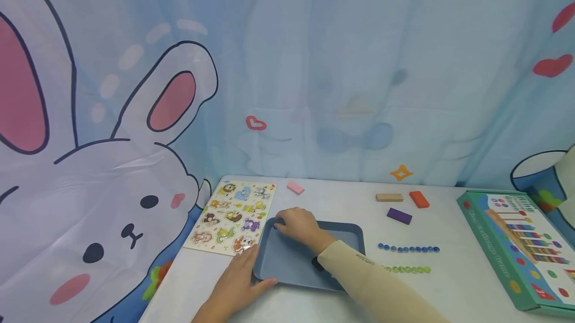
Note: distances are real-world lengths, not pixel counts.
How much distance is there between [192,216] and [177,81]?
1.476 feet

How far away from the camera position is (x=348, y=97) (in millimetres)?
545

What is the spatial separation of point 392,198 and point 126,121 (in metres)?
0.740

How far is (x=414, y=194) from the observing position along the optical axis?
0.675 metres

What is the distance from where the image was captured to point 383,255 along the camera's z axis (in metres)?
0.548

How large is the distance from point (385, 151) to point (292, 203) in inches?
13.43

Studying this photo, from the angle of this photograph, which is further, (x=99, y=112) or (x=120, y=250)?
(x=120, y=250)

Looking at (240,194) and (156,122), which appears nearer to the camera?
(156,122)

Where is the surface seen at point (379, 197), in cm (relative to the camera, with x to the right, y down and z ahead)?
(31.5, 13.0, 68.3)

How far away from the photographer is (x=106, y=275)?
433mm

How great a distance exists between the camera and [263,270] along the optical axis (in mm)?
564

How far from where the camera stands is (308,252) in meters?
0.572

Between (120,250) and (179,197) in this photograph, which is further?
(179,197)

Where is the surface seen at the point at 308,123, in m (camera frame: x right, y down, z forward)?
(0.084, -0.123, 0.630)

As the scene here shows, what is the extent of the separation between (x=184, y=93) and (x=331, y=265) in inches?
21.93

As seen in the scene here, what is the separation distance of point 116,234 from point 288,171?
1.722 feet

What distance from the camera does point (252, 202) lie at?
74.3 cm

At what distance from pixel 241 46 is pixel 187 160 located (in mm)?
358

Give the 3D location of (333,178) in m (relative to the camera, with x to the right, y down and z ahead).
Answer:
(0.194, 0.071, 0.774)

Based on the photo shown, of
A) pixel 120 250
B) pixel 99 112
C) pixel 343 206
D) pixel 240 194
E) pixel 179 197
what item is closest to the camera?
pixel 99 112

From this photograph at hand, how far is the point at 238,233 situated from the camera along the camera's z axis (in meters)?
0.653

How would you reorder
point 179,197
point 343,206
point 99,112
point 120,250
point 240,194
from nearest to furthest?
point 99,112
point 120,250
point 179,197
point 343,206
point 240,194

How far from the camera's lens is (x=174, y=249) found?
0.622m
